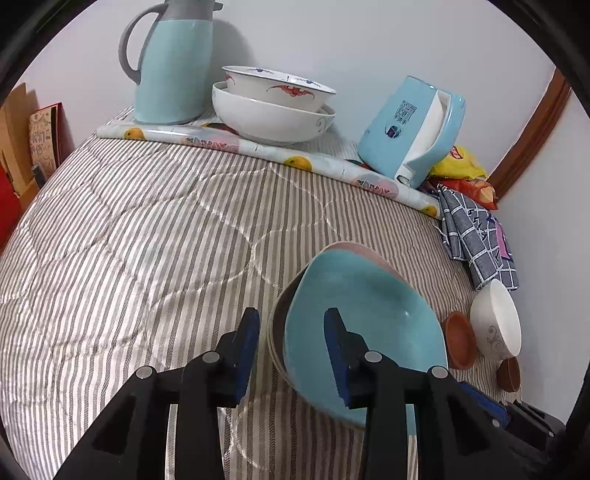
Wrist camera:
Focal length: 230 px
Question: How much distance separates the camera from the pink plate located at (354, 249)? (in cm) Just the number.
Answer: 18.1

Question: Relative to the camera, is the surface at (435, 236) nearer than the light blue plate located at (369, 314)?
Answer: No

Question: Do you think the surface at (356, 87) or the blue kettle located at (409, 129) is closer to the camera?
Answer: blue kettle located at (409, 129)

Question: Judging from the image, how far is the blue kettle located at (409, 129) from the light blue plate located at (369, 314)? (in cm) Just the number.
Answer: 30.0

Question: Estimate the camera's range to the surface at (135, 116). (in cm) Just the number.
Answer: 25.5

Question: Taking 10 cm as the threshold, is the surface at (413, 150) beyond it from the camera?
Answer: Yes

